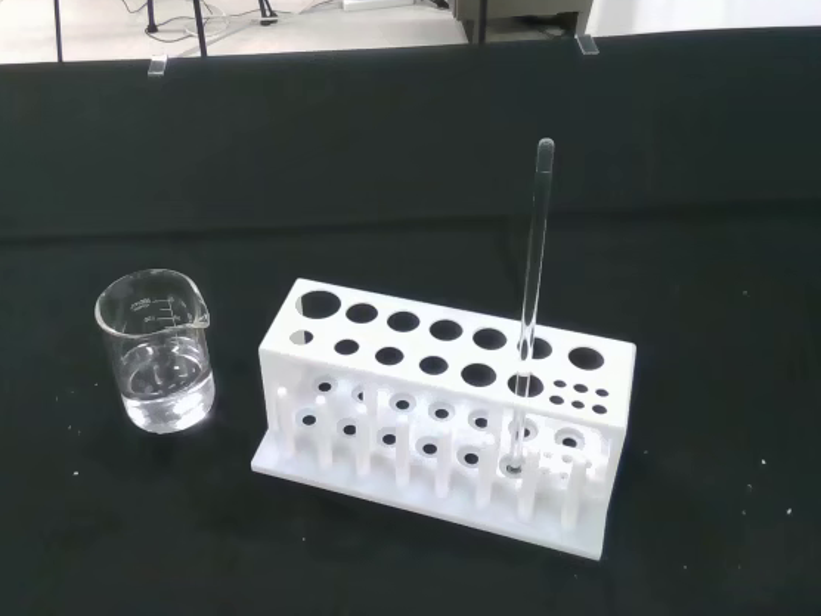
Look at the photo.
The photo places the white test tube rack at a depth of 57.1 cm.
The white test tube rack has a width of 13.1 cm.
In the real world, the longest dimension of the white test tube rack is about 22.5 cm.
